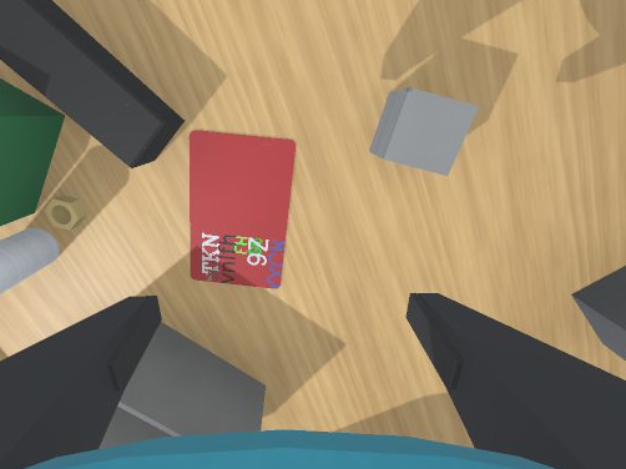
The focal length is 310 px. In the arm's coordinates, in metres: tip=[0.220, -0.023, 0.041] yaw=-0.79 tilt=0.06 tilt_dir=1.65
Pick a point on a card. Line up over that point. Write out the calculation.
Card: pixel (238, 207)
Going straight down, the gripper lands at: (289, 212)
Offset right in the picture ≈ -0.028 m
Offset up in the picture ≈ 0.003 m
Picture right, in the arm's axes = (cos(yaw), sin(yaw)) = (cos(-0.79), sin(-0.79)) = (0.704, -0.710)
Picture up, in the arm's axes = (-sin(yaw), cos(yaw)) = (0.710, 0.704)
Move = offset right × picture right + offset up × picture up = -0.028 × (0.704, -0.710) + 0.003 × (0.710, 0.704) = (-0.018, 0.022) m
Target = tip + move = (0.220, -0.023) + (-0.018, 0.022) = (0.202, -0.001) m
Distance to move = √((-0.018)² + 0.022²) = 0.028 m
Already lined up (within 0.02 m)? 0.028 ≥ 0.02, so no
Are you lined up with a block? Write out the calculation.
Block: pixel (422, 130)
Going straight down, the gripper lands at: (289, 212)
Offset right in the picture ≈ 0.054 m
Offset up in the picture ≈ 0.043 m
Picture right, in the arm's axes = (cos(yaw), sin(yaw)) = (cos(-0.79), sin(-0.79)) = (0.704, -0.710)
Picture up, in the arm's axes = (-sin(yaw), cos(yaw)) = (0.710, 0.704)
Move = offset right × picture right + offset up × picture up = 0.054 × (0.704, -0.710) + 0.043 × (0.710, 0.704) = (0.069, -0.008) m
Target = tip + move = (0.220, -0.023) + (0.069, -0.008) = (0.289, -0.031) m
Distance to move = √(0.069² + (-0.008)²) = 0.069 m
Lined up (within 0.02 m)? 0.069 ≥ 0.02, so no
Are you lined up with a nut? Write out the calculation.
Nut: pixel (61, 216)
Going straight down, the gripper lands at: (289, 212)
Offset right in the picture ≈ -0.128 m
Offset up in the picture ≈ -0.001 m
Picture right, in the arm's axes = (cos(yaw), sin(yaw)) = (cos(-0.79), sin(-0.79)) = (0.704, -0.710)
Picture up, in the arm's axes = (-sin(yaw), cos(yaw)) = (0.710, 0.704)
Move = offset right × picture right + offset up × picture up = -0.128 × (0.704, -0.710) + (-0.001) × (0.710, 0.704) = (-0.091, 0.090) m
Target = tip + move = (0.220, -0.023) + (-0.091, 0.090) = (0.129, 0.067) m
Distance to move = √((-0.091)² + 0.090²) = 0.128 m
Lined up (within 0.02 m)? 0.128 ≥ 0.02, so no
